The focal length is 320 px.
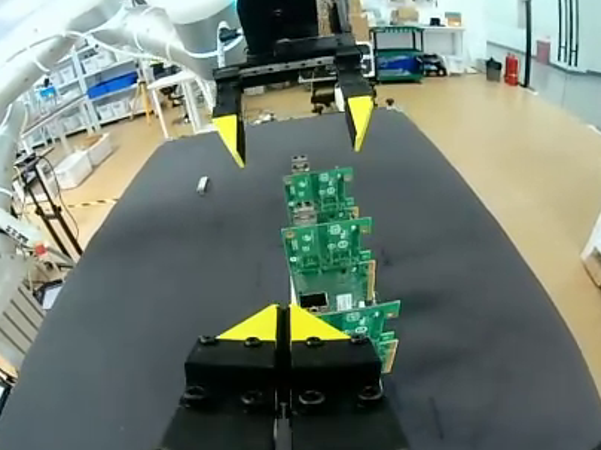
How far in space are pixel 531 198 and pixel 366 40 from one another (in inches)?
105.45

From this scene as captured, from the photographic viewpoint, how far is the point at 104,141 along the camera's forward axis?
300.7 centimetres

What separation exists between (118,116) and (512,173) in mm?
5077

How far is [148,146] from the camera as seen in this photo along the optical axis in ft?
9.901

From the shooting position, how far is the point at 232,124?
0.229m

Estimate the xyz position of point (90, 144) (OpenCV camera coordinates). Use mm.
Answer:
(-2402, -861, 2921)

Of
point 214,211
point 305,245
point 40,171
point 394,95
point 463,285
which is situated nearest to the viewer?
point 305,245

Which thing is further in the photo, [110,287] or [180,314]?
[110,287]

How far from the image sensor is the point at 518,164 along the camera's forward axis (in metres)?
1.786

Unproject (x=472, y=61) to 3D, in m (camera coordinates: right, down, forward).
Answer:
(2.647, -2.424, 3.795)

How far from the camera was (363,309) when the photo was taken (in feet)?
0.523

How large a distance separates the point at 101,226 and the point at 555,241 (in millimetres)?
1826

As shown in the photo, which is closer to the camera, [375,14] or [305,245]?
[305,245]

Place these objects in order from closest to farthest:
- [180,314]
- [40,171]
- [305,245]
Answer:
[305,245] < [180,314] < [40,171]

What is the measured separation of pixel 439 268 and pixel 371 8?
14.235 feet

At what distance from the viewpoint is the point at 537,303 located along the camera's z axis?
0.277 meters

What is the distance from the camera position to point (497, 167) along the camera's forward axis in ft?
5.924

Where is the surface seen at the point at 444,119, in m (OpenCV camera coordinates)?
(1.295, -0.923, 2.501)

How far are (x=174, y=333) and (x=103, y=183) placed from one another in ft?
9.149

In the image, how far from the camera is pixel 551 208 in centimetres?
140.0

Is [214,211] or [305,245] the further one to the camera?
[214,211]

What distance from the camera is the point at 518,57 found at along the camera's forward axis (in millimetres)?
3144

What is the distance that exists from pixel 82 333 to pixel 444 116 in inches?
116.18
